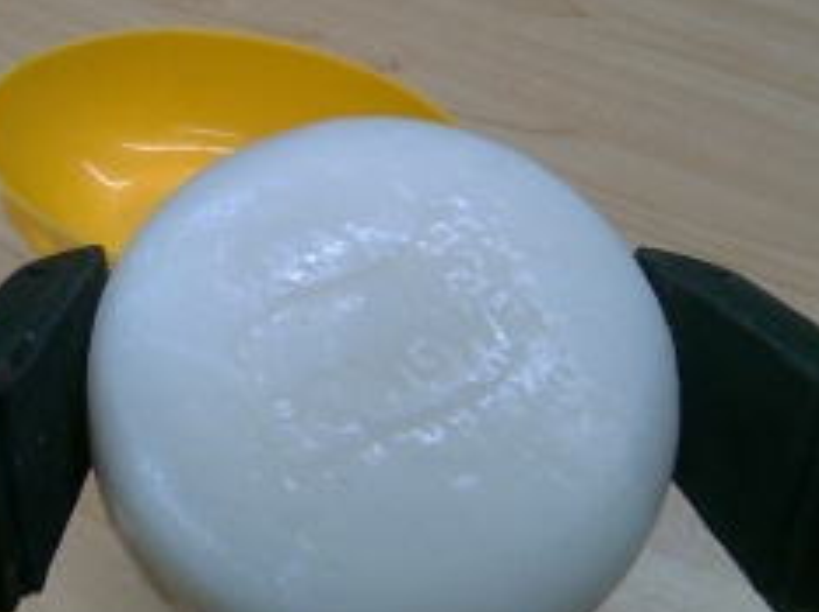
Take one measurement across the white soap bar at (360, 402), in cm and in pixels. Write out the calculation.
Physical span ≈ 5.9 cm
Endpoints: (92, 402), (673, 402)
Apparent span = 673 − 92 = 581 px
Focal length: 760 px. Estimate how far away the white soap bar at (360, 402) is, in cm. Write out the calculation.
Depth = focal length × physical span / apparent span = 760 × 5.9 / 581 = 7.7 cm
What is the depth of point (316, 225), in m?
0.080
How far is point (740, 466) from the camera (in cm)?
7.7
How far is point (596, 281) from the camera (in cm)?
8.0
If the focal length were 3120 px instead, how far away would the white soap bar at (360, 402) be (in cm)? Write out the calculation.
Depth = focal length × physical span / apparent span = 3120 × 5.9 / 581 = 31.7 cm
